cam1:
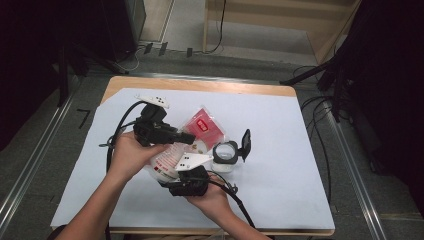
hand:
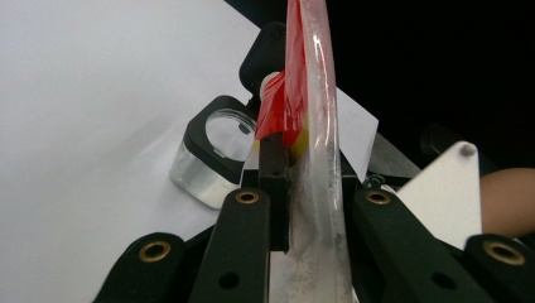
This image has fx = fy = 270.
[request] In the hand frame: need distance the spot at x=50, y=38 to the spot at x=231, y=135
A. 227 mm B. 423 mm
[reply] A
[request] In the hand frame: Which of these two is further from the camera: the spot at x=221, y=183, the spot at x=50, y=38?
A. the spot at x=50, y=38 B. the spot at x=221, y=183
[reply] A
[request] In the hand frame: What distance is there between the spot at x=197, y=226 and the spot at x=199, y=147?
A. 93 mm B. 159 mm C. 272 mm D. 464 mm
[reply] A
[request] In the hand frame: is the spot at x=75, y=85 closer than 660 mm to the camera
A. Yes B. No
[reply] A
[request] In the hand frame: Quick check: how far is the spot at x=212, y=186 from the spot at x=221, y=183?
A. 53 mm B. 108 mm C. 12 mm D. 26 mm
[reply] C
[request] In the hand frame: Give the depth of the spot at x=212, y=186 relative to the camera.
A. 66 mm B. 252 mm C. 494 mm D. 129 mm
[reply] B
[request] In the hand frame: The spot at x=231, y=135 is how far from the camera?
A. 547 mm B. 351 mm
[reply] B
